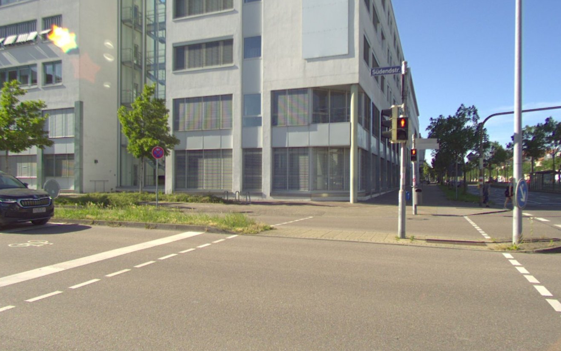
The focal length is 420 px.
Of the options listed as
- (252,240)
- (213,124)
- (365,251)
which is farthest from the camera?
(213,124)

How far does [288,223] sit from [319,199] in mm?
10927

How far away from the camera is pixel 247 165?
27.2m

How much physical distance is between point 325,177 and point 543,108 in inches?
499

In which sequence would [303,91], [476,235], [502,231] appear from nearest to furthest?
[476,235] → [502,231] → [303,91]

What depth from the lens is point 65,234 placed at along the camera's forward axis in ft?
35.7

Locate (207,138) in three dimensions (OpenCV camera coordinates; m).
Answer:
(-4.88, -2.41, 28.10)

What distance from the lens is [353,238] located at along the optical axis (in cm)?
1048

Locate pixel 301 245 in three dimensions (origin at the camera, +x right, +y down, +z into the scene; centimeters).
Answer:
(46, 151, 951)

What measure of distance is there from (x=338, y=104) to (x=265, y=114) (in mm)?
6746

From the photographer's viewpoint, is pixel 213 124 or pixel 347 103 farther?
pixel 213 124

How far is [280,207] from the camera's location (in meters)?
21.7

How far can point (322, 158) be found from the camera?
26.3m

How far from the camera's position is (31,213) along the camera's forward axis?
37.3 ft

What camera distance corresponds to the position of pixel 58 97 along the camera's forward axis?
106ft

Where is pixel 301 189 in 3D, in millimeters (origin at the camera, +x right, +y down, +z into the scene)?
(1274, 801, 26022)

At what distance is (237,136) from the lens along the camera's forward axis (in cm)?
2726

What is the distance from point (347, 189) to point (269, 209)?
312 inches

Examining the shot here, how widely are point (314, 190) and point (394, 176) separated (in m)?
26.6

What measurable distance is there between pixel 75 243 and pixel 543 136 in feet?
201

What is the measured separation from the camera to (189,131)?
93.5ft

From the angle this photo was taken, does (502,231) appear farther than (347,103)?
No
